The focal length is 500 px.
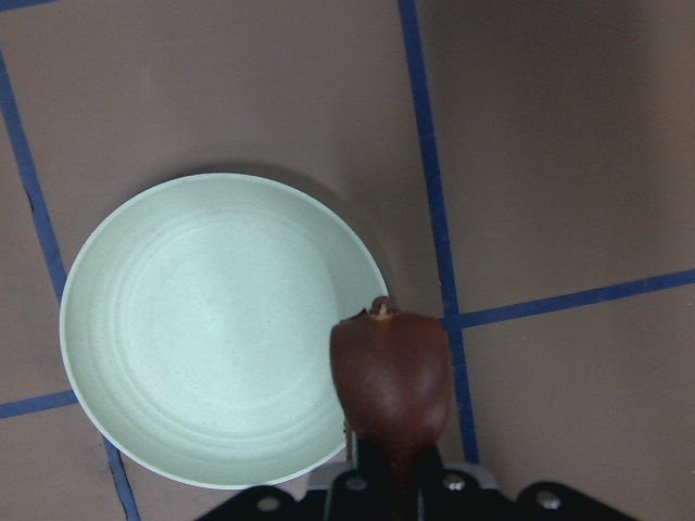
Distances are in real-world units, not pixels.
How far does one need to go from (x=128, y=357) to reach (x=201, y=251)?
85mm

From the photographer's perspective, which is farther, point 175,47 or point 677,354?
point 677,354

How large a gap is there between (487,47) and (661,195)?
0.15 m

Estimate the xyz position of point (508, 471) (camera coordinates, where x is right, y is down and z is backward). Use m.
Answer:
(0.111, 0.151, -0.356)

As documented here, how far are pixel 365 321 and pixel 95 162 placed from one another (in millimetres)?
234

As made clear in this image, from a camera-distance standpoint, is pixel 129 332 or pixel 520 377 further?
pixel 520 377

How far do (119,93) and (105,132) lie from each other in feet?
0.08

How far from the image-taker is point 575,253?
1.073 ft

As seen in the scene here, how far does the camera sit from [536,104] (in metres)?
0.31

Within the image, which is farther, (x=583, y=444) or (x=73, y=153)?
(x=583, y=444)

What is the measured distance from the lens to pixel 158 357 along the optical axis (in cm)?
32.6

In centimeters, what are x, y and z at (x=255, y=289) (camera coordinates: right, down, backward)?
(-6.2, 1.9, -32.1)

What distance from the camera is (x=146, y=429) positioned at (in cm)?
32.5

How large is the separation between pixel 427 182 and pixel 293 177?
0.274 ft

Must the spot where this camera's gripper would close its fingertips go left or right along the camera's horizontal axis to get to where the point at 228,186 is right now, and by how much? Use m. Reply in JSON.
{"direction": "left", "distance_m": 0.084}

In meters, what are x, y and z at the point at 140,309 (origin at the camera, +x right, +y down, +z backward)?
(-0.135, 0.032, -0.320)

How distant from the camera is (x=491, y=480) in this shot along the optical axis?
118mm

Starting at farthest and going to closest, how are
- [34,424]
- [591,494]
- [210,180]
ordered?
[591,494], [34,424], [210,180]

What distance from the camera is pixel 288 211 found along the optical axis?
30.4 centimetres

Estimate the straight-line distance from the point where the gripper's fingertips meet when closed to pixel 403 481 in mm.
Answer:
26

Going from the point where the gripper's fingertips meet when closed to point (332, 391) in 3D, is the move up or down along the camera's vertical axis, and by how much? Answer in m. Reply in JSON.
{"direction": "down", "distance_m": 0.029}

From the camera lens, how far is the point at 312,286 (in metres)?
0.32

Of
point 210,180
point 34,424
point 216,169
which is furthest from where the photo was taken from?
point 34,424

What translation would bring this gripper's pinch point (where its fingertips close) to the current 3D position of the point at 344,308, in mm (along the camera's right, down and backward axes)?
(-17, -27, -163)

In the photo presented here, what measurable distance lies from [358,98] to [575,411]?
0.26 meters

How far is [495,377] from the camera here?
0.34m

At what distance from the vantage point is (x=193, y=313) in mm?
322
